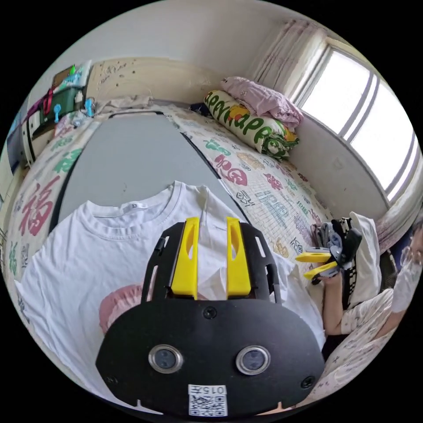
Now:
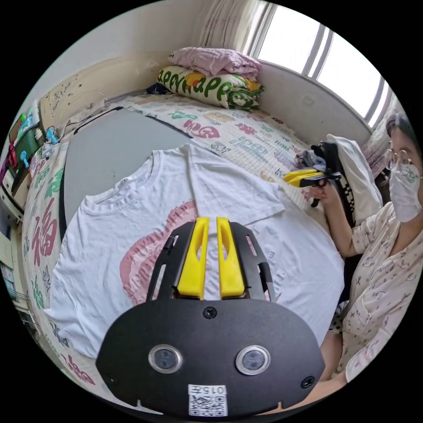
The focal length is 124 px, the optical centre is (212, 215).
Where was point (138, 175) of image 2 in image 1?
[149, 205]
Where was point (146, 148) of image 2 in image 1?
[169, 175]
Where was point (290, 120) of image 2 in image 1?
[314, 179]
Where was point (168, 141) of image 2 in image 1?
[194, 174]
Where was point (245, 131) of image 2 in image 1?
[272, 184]
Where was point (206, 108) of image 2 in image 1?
[241, 146]
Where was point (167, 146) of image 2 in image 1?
[192, 180]
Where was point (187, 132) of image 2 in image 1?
[216, 169]
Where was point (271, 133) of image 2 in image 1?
[294, 191]
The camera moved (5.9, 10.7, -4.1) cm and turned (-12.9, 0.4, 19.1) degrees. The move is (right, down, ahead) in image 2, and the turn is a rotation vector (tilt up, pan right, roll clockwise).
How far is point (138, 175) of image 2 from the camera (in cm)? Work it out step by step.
Same point in image 1: (149, 205)
Lens distortion: too large to triangulate
Depth ≈ 41.2 cm
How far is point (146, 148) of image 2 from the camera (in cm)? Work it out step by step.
Same point in image 1: (169, 175)
Lens distortion: too large to triangulate
Depth ≈ 49.8 cm
